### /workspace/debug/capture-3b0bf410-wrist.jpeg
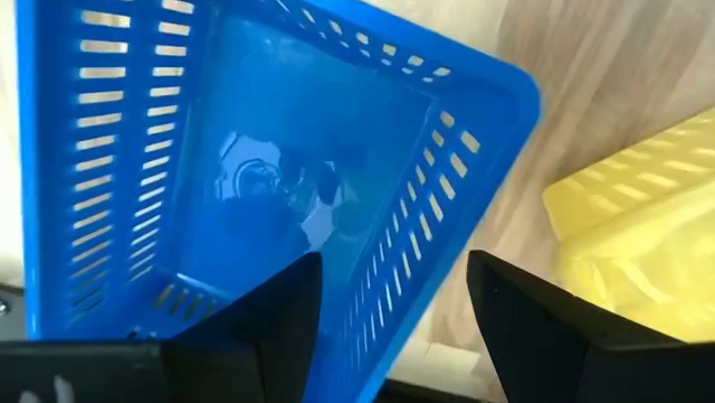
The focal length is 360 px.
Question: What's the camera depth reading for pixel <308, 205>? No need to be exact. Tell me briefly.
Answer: 6 inches or so.

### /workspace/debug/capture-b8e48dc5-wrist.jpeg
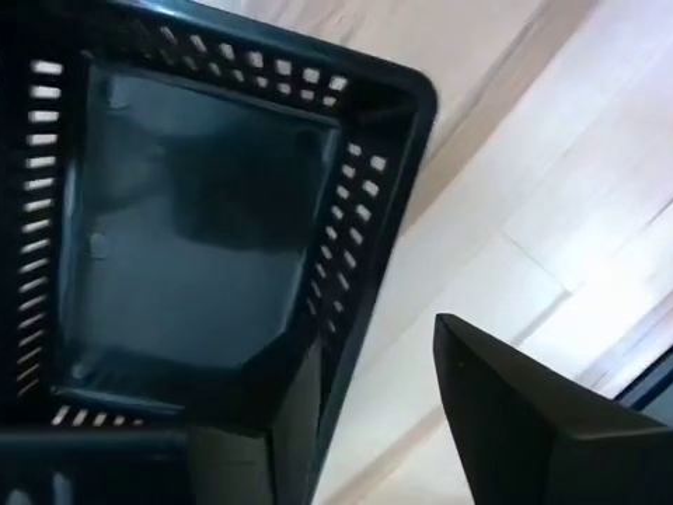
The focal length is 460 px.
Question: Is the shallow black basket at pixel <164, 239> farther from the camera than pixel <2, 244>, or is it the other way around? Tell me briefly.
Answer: My answer is the shallow black basket at pixel <164, 239>.

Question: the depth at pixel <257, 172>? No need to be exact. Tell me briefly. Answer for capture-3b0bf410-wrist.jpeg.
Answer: Roughly 6 inches.

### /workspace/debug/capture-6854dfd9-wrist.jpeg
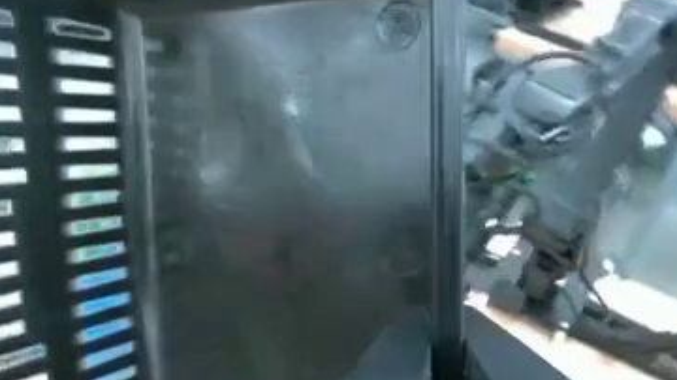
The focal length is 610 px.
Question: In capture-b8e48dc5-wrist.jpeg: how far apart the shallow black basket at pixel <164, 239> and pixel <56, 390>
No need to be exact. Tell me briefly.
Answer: Around 3 inches.

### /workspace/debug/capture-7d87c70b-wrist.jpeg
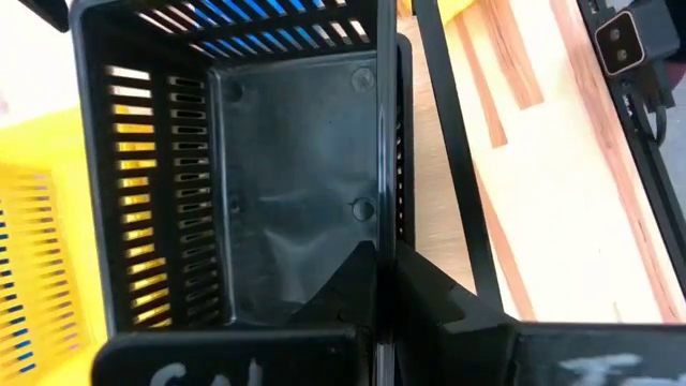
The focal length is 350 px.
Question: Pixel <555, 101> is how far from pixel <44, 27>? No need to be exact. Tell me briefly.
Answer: Roughly 23 inches in a straight line.

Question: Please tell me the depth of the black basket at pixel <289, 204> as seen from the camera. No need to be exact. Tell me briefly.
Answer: I'd say 6 inches.

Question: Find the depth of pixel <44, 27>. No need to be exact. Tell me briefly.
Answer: Its depth is about 16 inches.

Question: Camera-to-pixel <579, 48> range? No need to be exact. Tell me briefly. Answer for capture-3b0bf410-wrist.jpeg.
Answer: The depth is 5 inches.

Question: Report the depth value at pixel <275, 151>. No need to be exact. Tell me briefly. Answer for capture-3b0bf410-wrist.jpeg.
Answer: 6 inches from the camera.

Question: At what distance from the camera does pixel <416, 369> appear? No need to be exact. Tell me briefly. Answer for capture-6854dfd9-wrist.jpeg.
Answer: Roughly 3 inches from the viewpoint.

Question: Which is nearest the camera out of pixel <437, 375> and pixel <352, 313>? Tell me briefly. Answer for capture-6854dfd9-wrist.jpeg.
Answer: The nearer one is pixel <437, 375>.

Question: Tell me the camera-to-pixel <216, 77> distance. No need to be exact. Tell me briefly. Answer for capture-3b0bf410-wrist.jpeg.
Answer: 5 inches, roughly.

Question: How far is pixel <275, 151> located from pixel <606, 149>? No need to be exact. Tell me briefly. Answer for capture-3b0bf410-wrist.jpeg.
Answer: Somewhere around 5 inches.

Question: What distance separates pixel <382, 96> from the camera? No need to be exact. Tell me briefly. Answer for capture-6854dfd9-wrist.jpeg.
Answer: Around 6 inches.

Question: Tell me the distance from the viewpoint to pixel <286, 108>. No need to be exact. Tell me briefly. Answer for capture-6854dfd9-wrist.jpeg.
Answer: Depth: 7 inches.

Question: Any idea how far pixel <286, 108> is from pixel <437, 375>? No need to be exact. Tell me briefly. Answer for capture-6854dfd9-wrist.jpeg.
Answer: My estimate is 4 inches.

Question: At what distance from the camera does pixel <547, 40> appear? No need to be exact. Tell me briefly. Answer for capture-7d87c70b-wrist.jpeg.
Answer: Estimated at 13 inches.

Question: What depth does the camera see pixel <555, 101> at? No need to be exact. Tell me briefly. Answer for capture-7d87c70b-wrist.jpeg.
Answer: Somewhere near 13 inches.

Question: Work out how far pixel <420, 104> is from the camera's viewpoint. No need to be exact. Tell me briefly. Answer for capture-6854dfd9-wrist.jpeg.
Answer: About 6 inches from the camera.

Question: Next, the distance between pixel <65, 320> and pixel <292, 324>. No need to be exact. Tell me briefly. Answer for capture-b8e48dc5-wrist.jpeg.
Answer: roughly 3 inches

